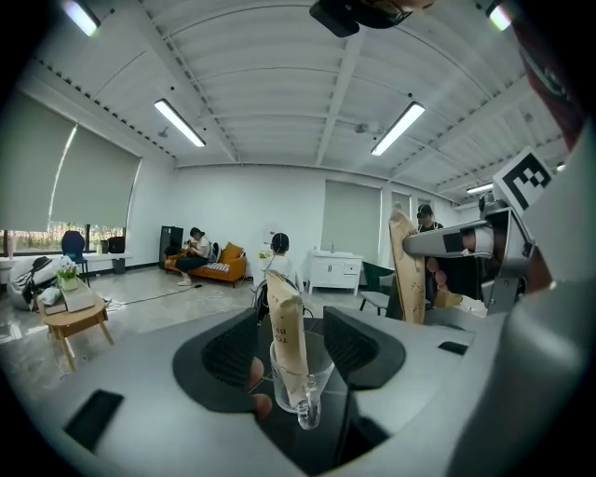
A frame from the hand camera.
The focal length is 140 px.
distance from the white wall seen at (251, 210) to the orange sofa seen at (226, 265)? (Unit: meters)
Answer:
I'd say 1.28 m.
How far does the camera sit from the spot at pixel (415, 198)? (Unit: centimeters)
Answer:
Roughly 314 cm.
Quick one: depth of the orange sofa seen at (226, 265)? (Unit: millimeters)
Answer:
Approximately 2507 mm.
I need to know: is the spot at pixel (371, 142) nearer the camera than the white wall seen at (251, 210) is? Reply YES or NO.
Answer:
YES
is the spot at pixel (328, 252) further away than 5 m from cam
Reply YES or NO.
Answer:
NO
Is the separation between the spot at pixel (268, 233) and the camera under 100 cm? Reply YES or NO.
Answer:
NO
